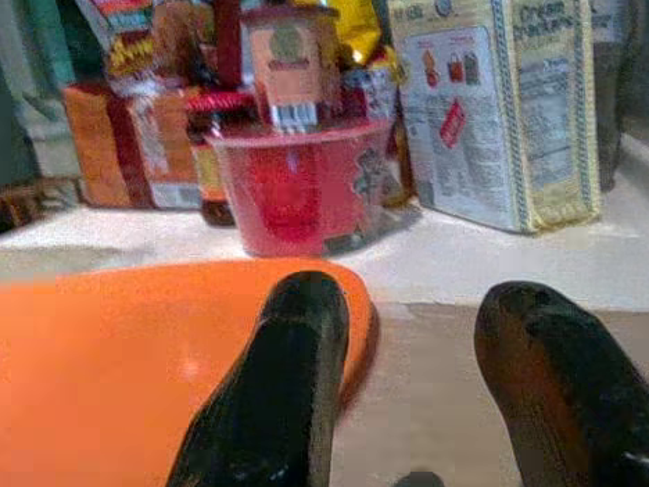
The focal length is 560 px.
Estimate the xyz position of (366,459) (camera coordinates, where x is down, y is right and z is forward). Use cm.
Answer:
(7.0, 1.4, 17.7)

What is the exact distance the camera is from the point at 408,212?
18.55 inches

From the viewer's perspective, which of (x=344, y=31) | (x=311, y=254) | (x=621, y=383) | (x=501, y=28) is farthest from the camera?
(x=344, y=31)

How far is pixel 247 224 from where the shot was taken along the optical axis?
390 mm

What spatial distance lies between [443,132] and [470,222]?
72 mm

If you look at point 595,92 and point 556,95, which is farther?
point 595,92

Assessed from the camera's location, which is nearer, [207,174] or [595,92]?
[595,92]

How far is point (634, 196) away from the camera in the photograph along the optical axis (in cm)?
41.9

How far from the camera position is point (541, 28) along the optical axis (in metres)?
0.34

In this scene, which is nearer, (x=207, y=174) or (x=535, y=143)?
(x=535, y=143)

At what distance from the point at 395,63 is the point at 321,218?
16.3cm

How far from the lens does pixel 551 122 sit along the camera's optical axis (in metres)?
0.36

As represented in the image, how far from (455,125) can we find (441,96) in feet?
0.08

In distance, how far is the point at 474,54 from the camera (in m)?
0.35

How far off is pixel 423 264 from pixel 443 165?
0.11 meters

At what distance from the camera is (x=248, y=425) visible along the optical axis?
0.06 metres

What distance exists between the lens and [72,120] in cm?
56.6

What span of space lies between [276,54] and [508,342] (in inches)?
12.93

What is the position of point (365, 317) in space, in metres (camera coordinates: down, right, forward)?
(0.034, 0.019, 0.253)

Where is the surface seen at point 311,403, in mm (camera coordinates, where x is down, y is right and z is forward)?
(19, -2, 65)

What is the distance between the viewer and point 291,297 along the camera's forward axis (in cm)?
9.0

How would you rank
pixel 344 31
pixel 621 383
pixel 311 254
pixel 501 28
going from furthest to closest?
pixel 344 31 → pixel 311 254 → pixel 501 28 → pixel 621 383

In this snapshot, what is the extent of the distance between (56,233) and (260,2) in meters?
0.28
